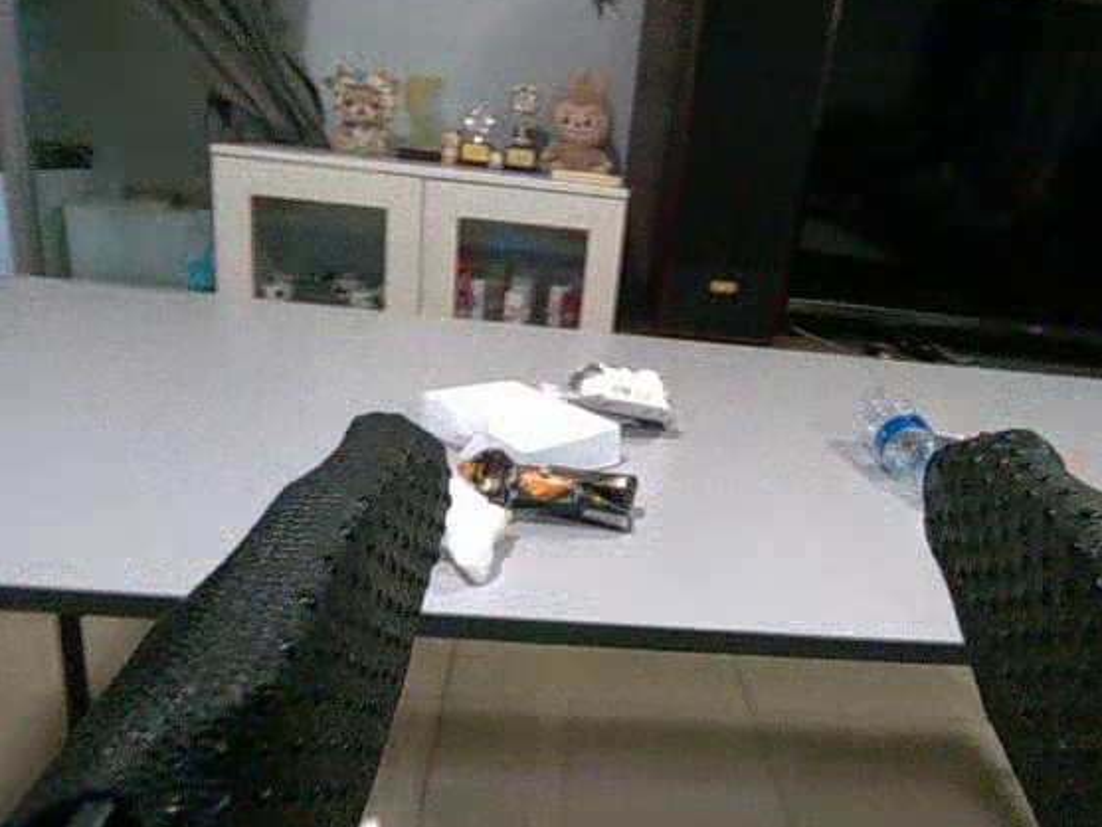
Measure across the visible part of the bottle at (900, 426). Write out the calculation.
Physical size ≈ 5.3 cm
Opposite edges: (873, 454), (915, 412)
Size in the image = √((915 - 873)² + (454 - 412)²) = 59 px
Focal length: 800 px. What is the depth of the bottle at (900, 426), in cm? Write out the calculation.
Depth = focal length · physical size / size in the image = 800 · 5.3 / 59 = 71.9 cm
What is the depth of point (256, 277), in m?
1.445
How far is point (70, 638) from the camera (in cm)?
113.9
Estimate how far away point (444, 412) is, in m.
0.663
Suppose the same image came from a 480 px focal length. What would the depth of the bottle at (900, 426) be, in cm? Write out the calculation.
Depth = focal length · physical size / size in the image = 480 · 5.3 / 59 = 43.1 cm
